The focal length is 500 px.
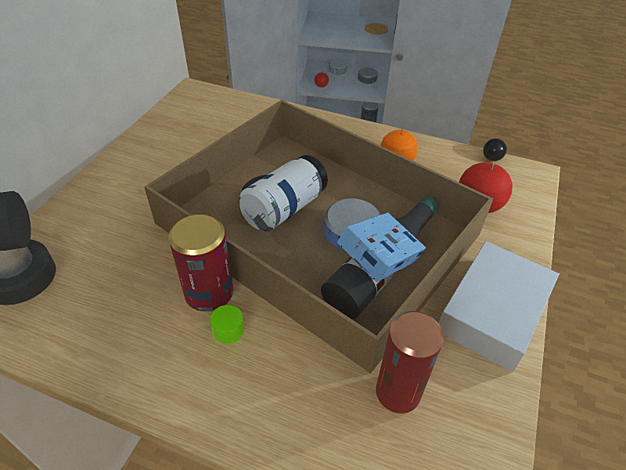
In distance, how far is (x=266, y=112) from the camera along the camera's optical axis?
862mm

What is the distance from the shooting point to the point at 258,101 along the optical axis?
3.338 feet

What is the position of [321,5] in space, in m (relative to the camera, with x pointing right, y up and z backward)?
(0.035, 0.974, -2.141)

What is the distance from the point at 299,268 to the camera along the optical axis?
2.357ft

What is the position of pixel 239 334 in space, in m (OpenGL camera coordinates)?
(-0.092, -0.126, -0.636)

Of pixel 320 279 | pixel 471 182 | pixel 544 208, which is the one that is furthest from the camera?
pixel 544 208

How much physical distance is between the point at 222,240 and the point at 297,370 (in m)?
0.182

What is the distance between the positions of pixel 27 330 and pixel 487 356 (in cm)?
58.1

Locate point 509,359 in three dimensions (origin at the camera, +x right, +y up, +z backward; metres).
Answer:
(0.236, -0.150, -0.607)

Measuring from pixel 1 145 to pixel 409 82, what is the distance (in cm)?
162.0

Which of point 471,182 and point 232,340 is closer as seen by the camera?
point 232,340

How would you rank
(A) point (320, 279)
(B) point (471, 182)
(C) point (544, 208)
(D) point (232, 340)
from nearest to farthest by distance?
1. (D) point (232, 340)
2. (A) point (320, 279)
3. (B) point (471, 182)
4. (C) point (544, 208)

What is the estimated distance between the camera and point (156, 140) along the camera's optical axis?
36.26 inches

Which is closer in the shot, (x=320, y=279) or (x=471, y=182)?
(x=320, y=279)

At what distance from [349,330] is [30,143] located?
0.544 m

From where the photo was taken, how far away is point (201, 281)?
61.6cm

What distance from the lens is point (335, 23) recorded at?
2.095m

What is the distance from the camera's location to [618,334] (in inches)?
63.75

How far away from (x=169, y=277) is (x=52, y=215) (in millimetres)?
235

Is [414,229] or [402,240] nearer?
[402,240]

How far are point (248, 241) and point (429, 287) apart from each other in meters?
0.272

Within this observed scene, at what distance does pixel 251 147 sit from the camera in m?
0.876

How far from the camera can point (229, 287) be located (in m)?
0.663
